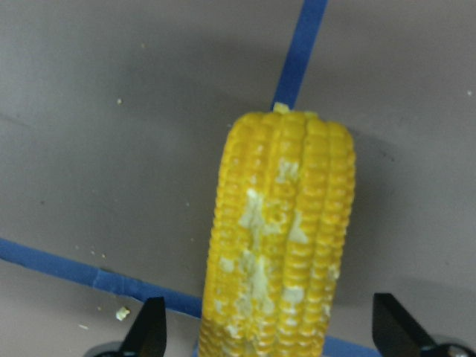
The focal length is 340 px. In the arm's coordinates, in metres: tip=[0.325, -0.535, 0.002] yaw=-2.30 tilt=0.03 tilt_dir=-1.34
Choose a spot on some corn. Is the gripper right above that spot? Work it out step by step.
Corn: pixel (280, 245)
Spot straight below the gripper: (266, 303)
Gap right in the picture ≈ 0.001 m
Gap up in the picture ≈ 0.040 m
Picture right, in the arm's axes = (cos(yaw), sin(yaw)) = (cos(-2.30), sin(-2.30)) = (-0.666, -0.746)
Picture up, in the arm's axes = (-sin(yaw), cos(yaw)) = (0.746, -0.666)
Move = gap right · picture right + gap up · picture up = 0.001 · (-0.666, -0.746) + 0.040 · (0.746, -0.666) = (0.029, -0.027) m
New position = tip + move = (0.325, -0.535) + (0.029, -0.027) = (0.354, -0.562) m
Distance to move = √(0.029² + (-0.027)²) = 0.040 m
Lined up (within 0.02 m)? 0.040 ≥ 0.02, so no
